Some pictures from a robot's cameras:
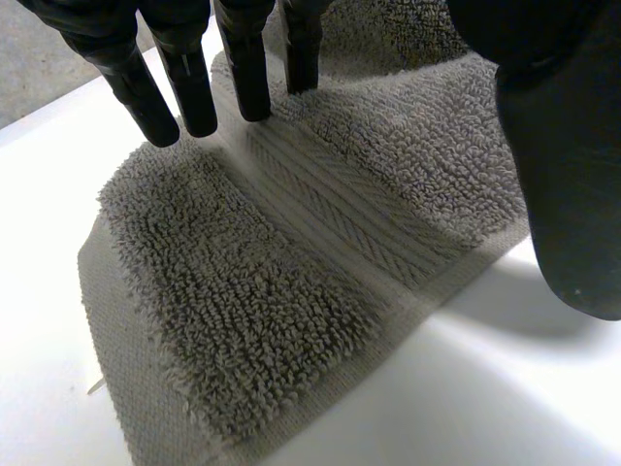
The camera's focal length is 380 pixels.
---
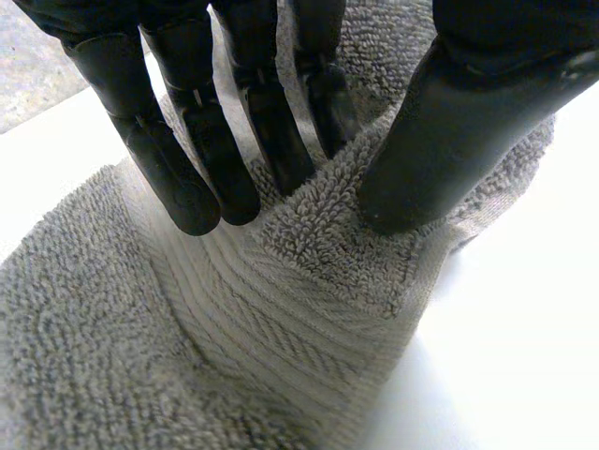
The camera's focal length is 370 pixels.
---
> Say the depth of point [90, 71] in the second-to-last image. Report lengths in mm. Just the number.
590
